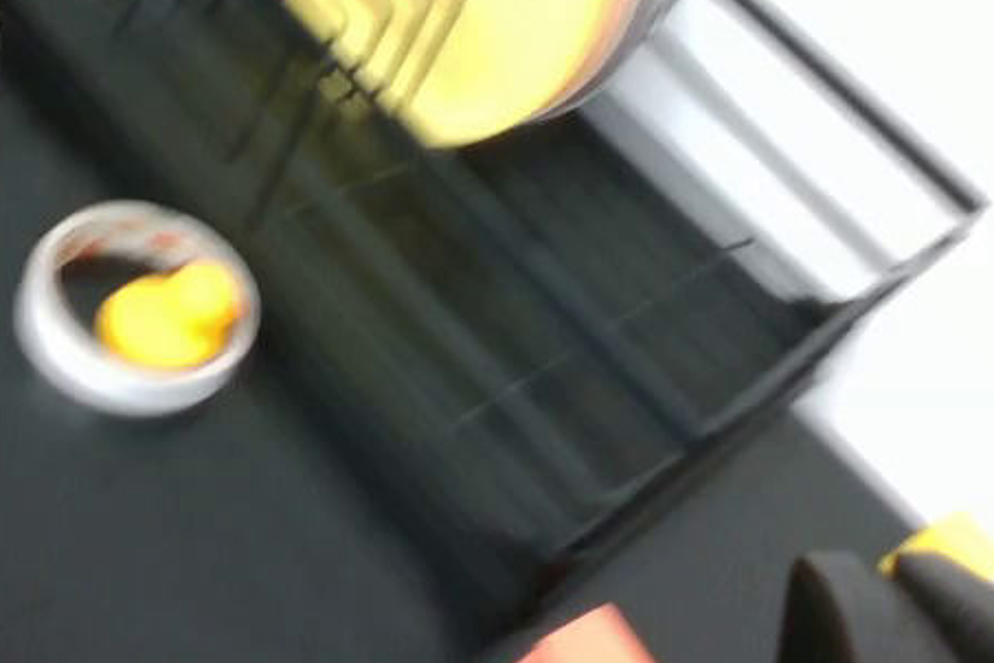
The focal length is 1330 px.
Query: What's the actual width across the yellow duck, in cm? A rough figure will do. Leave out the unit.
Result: 6
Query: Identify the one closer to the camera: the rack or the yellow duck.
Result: yellow duck
